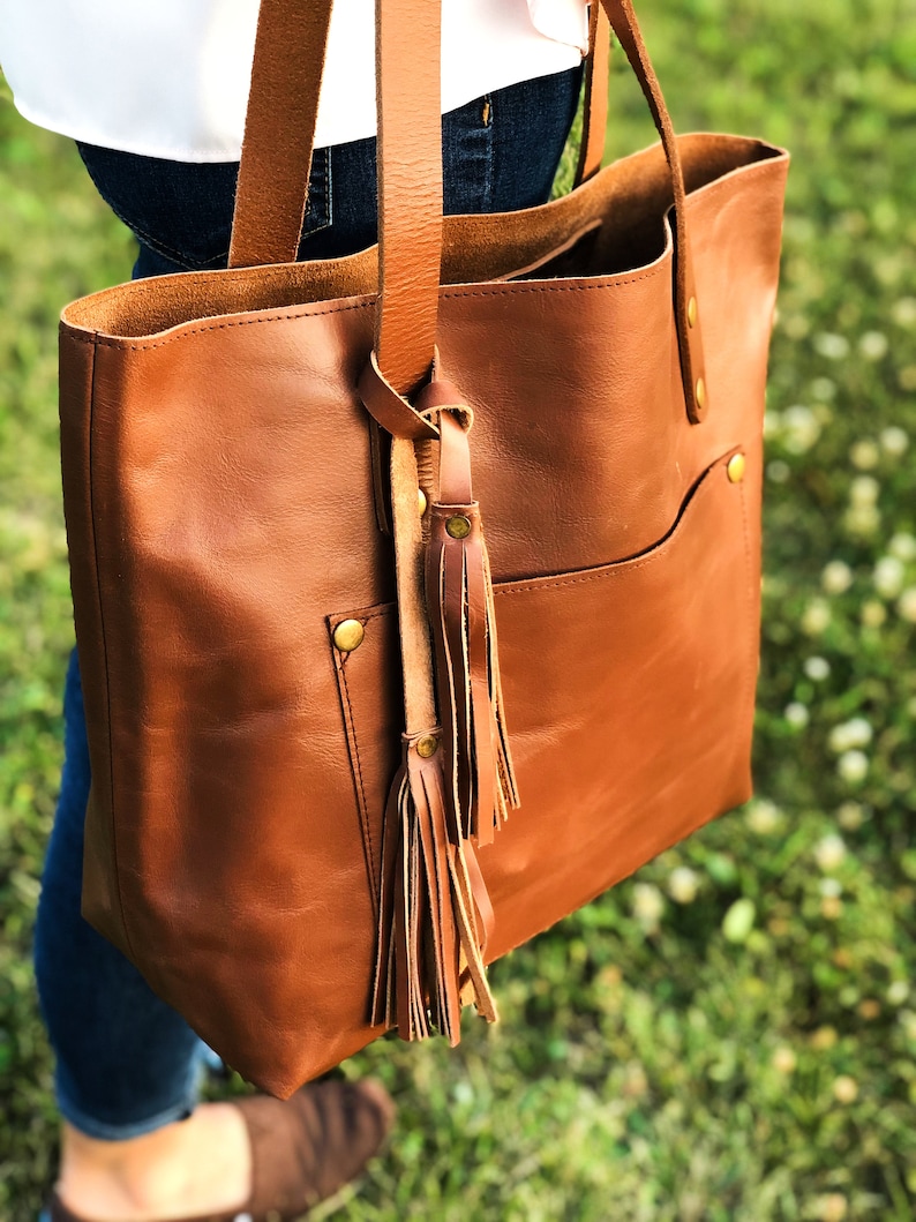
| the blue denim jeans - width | 0.354 metres. |
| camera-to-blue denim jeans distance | 0.984 metres. |
